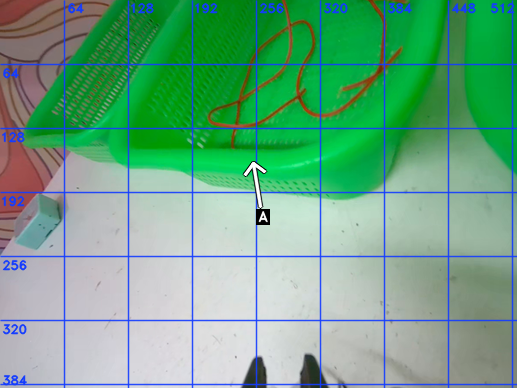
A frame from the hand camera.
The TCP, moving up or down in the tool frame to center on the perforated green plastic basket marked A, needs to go 3.8 cm up.
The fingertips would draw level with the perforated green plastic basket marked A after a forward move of 8.2 cm.
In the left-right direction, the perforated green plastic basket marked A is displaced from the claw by 1.1 cm left.
